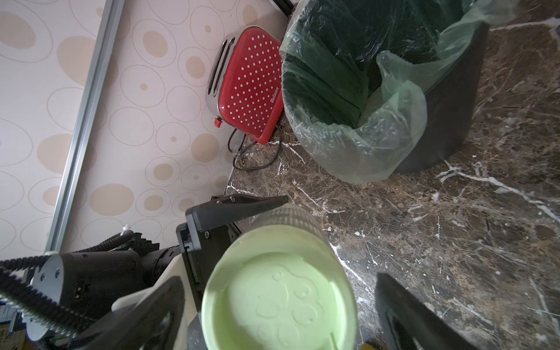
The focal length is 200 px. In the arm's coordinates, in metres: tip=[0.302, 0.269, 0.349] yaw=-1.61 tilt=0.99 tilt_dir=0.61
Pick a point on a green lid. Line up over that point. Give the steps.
Green lid: pixel (279, 297)
Going straight down, the gripper lands at: (280, 285)
Error right in the picture ≈ 0.000 m
Error up in the picture ≈ -0.004 m
Picture right, in the arm's axes = (cos(yaw), sin(yaw)) = (cos(-1.61), sin(-1.61)) = (-0.039, -0.999)
Picture up, in the arm's axes = (-sin(yaw), cos(yaw)) = (0.999, -0.039)
Move = error right · picture right + error up · picture up = 0.000 · (-0.039, -0.999) + (-0.004) · (0.999, -0.039) = (-0.004, 0.000) m
New position = tip + move = (0.302, 0.269) + (-0.004, 0.000) = (0.298, 0.269) m
Length of the move = √((-0.004)² + 0.000²) = 0.004 m
Lined up to begin with (within 0.02 m)? 0.004 < 0.02, so yes
